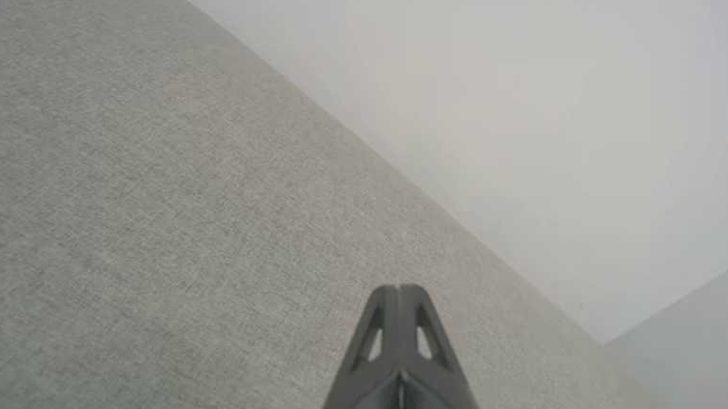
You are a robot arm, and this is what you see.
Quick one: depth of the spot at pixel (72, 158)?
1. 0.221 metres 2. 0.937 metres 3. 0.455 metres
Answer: 1.
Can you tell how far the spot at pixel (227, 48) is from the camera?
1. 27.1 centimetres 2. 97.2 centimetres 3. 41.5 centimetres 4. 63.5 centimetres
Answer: 3.
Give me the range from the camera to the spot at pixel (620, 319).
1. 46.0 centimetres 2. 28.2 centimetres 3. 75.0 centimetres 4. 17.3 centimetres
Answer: 3.
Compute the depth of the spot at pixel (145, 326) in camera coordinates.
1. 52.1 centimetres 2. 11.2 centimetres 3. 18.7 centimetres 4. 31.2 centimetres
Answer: 3.
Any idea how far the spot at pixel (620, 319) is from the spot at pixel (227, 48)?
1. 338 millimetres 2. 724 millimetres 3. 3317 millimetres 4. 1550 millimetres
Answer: 2.
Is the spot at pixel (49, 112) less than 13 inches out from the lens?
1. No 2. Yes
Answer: 2.
